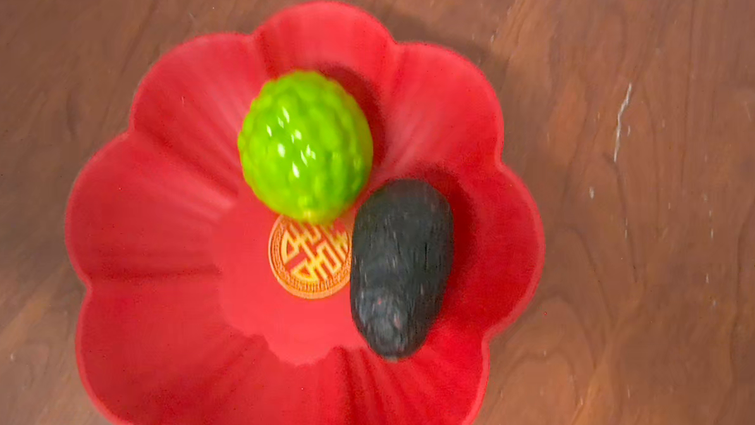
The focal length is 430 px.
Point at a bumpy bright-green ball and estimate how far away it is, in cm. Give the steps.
Position in the image: (306, 135)
Edge pixels: (275, 210), (338, 84)
Span in the image = √((338 - 275)² + (210 - 84)²) = 141 px
True span ≈ 7.3 cm
Distance = focal length × true span / span in the image = 430 × 7.3 / 141 = 22.3 cm
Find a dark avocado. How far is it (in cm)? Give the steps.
Position in the image: (403, 246)
Edge pixels: (352, 268), (450, 271)
Span in the image = √((450 - 352)² + (271 - 268)²) = 98 px
True span ≈ 5.0 cm
Distance = focal length × true span / span in the image = 430 × 5.0 / 98 = 21.9 cm
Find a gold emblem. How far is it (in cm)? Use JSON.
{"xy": [306, 248], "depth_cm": 27.5}
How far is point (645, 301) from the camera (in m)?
0.253
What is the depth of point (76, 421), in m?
0.268
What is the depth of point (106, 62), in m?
0.326
